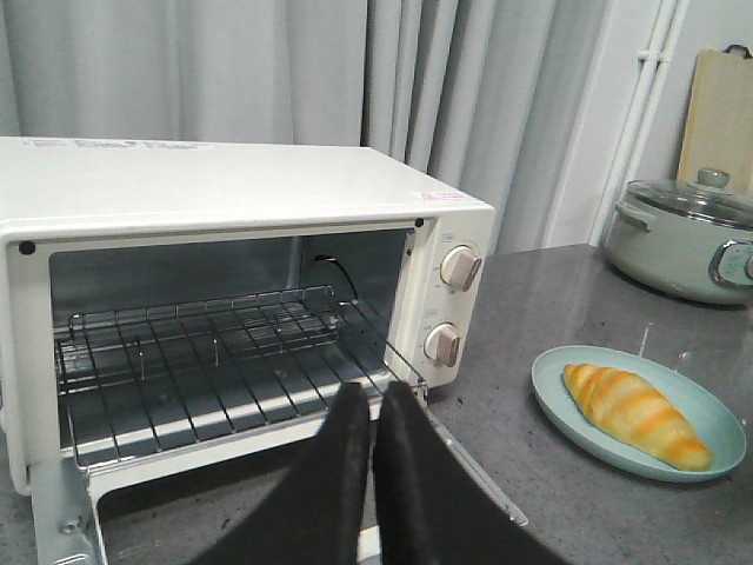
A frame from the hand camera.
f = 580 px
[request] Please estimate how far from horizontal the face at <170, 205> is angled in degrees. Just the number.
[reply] 1
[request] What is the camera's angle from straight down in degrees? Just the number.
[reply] 66
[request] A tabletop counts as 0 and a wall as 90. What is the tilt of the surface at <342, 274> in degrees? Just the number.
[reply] 89
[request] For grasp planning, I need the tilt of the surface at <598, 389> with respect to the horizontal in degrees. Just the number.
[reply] 46
